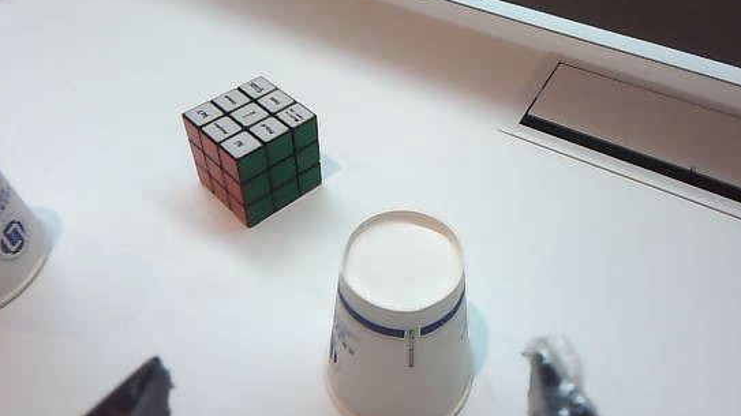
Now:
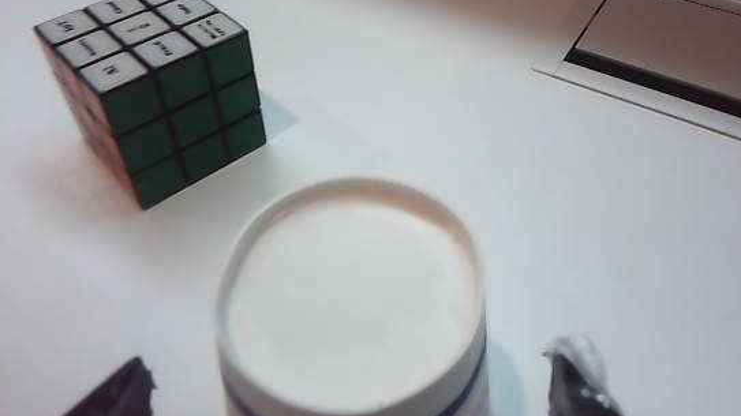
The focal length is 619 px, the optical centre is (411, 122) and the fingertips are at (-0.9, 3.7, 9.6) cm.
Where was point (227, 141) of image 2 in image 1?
[299, 183]
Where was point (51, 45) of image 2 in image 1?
[197, 127]
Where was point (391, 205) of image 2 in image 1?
[420, 225]
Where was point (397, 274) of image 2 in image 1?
[423, 256]
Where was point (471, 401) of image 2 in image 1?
[458, 316]
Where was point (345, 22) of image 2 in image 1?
[367, 94]
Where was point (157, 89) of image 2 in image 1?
[266, 154]
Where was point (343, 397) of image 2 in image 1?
[402, 304]
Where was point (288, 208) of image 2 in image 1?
[365, 227]
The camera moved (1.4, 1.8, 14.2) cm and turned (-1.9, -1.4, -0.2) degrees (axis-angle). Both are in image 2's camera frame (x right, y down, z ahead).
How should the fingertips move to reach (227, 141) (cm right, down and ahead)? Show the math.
Match in image 1: (299, 183)
Lens distortion: small
With the camera's turn undone = (299, 183) rotated by (1.9, 1.4, 0.2) degrees = (315, 162)
Parallax in x = 315 − 227 = 88 px
Pixels from centre = 315 − 411 = -96 px
Depth = (focal length × move right − pixels from centre × move ahead) / parallax = (619 × 1.4 − (-96) × 14.2) / 88 = (866.6 − (-1363.2)) / 88 = 2229.8 / 88 = 25.3 cm
Right of the camera = (x − centre x) × depth / focal length = (227 − 411) × 25.3 / 619 = -7.5 cm
Down from the camera = (y − centre y) × depth / focal length = (141 − 122) × 25.3 / 619 = 0.8 cm
Offset = (right, down, depth) − fingertips = (-7.5, 0.8, 25.3) − (-0.9, 3.7, 9.6) = (-6.6, -2.9, 15.7) cm
Between the fingers? no
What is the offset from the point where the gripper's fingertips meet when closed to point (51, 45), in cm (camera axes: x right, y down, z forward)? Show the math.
Match in image 1: (197, 127)
Lens distortion: small
With the camera's turn undone = (197, 127) rotated by (1.9, 1.4, 0.2) degrees = (214, 106)
Parallax in x = 214 − 51 = 163 px
Pixels from centre = 214 − 411 = -197 px
Depth = (focal length × move right − pixels from centre × move ahead) / parallax = (619 × 1.4 − (-197) × 14.2) / 163 = (866.6 − (-2797.4)) / 163 = 3664 / 163 = 22.5 cm
Right of the camera = (x − centre x) × depth / focal length = (51 − 411) × 22.5 / 619 = -13.1 cm
Down from the camera = (y − centre y) × depth / focal length = (45 − 122) × 22.5 / 619 = -2.8 cm
Offset = (right, down, depth) − fingertips = (-13.1, -2.8, 22.5) − (-0.9, 3.7, 9.6) = (-12.2, -6.5, 12.9) cm
Between the fingers? no
